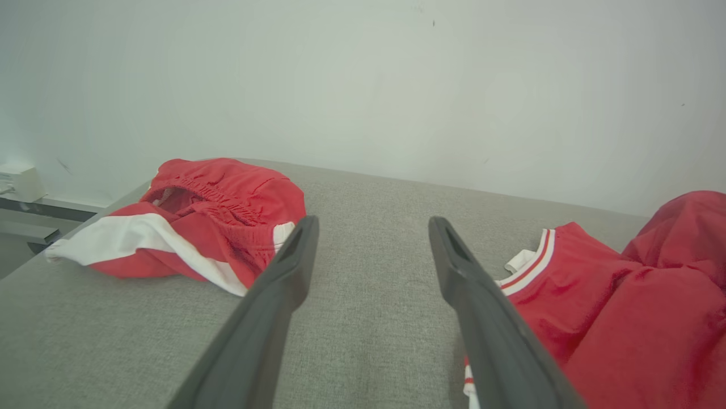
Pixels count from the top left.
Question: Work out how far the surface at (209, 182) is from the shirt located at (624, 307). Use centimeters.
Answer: 37.2

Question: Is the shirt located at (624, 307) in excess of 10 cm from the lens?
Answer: yes

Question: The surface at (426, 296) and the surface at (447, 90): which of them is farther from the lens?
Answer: surface at (447, 90)

